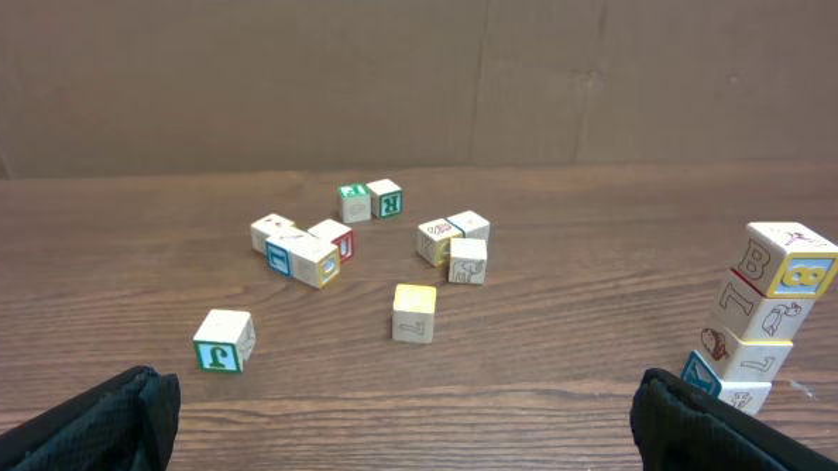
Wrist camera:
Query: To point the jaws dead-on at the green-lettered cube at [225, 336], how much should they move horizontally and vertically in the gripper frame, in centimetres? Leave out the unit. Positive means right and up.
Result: [-10.7, -12.2]
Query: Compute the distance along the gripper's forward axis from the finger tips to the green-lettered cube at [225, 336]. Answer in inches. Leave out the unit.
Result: 6.7
